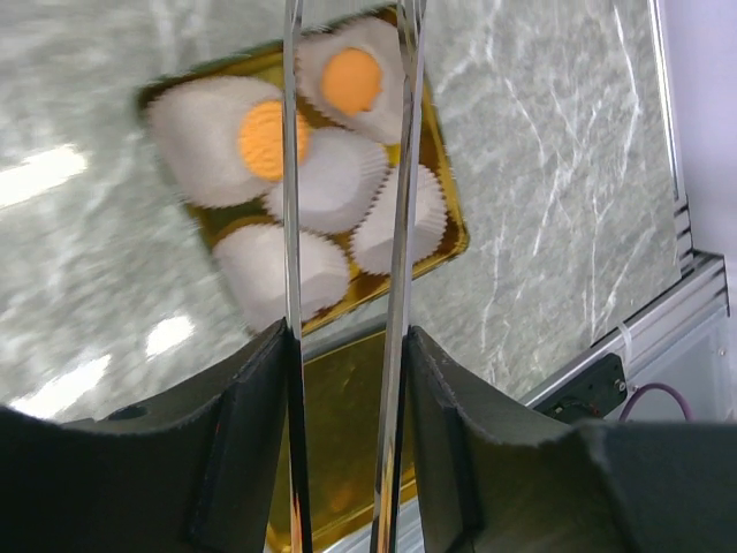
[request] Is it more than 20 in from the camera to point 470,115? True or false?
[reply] False.
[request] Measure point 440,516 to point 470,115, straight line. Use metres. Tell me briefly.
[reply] distance from point 440,516 to point 470,115 is roughly 0.342 m
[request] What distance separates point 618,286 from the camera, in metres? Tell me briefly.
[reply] The z-distance from the camera to point 618,286 is 0.486 m.
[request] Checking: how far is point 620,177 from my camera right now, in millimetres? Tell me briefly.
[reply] In camera coordinates, point 620,177 has a depth of 447 mm.
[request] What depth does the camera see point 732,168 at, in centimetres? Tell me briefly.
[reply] The distance from the camera to point 732,168 is 46.2 cm.
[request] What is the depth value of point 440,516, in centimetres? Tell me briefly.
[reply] In camera coordinates, point 440,516 has a depth of 7.9 cm.
